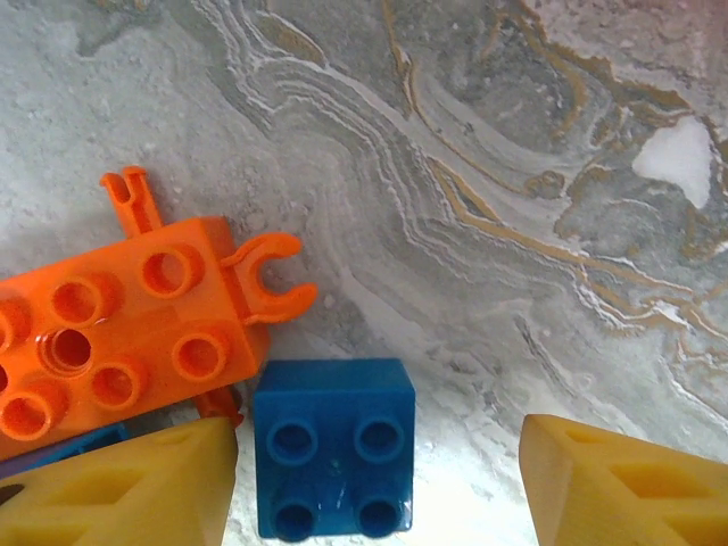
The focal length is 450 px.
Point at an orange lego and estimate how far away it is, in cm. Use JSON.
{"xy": [114, 336], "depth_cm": 8.1}
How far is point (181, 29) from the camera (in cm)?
9.2
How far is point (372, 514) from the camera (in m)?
0.088
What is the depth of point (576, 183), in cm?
10.4
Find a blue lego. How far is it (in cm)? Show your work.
Pixel: (333, 449)
Edges: (254, 451), (414, 449)
Size in the image = √((414 − 254)² + (451 − 449)²) = 160 px
Real size ≈ 3.1 cm
Depth = focal length × real size ÷ size in the image = 450 × 3.1 ÷ 160 = 8.7 cm
